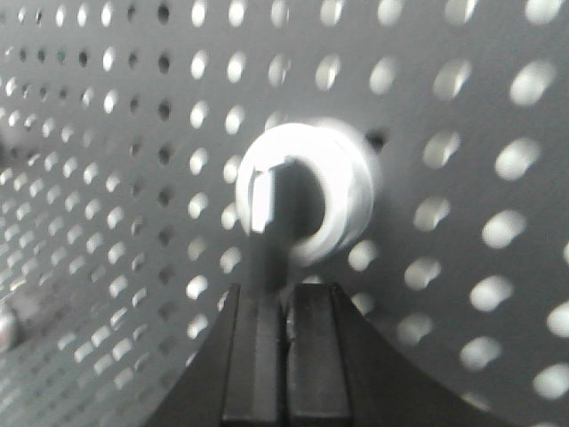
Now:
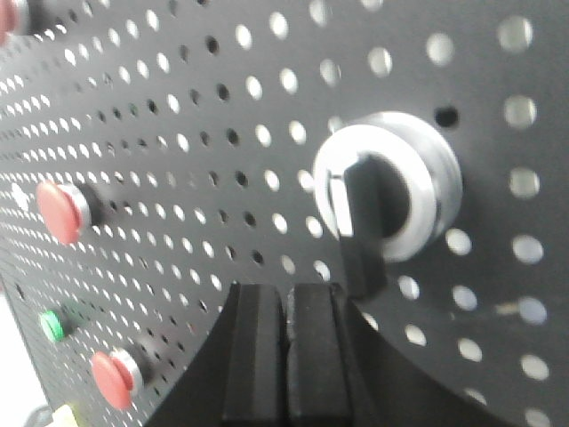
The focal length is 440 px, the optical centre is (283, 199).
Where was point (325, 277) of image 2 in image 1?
[227, 270]
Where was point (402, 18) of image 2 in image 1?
[353, 39]
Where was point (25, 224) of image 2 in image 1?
out of view
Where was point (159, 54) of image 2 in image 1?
[106, 4]
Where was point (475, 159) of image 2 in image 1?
[388, 186]
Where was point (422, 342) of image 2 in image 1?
hidden
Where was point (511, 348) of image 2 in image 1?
hidden
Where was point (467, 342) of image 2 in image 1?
hidden
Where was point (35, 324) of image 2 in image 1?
out of view
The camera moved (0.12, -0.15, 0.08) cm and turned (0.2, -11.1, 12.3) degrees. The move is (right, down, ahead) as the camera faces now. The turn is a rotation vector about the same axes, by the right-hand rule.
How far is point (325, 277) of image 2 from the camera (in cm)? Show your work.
In image 1: (227, 270)
Lens distortion: small
With the camera's turn undone = (227, 270) rotated by (-0.2, 11.1, -12.3) degrees = (328, 273)
Parallax in y = 273 - 277 = -4 px, too small to triangulate
Depth ~ 16.3 cm
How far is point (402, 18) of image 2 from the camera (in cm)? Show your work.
In image 1: (353, 39)
Lens distortion: small
With the camera's turn undone = (353, 39) rotated by (-0.2, 11.1, -12.3) degrees = (405, 13)
Parallax in y = 13 - 18 = -5 px, too small to triangulate
Depth ~ 11.5 cm
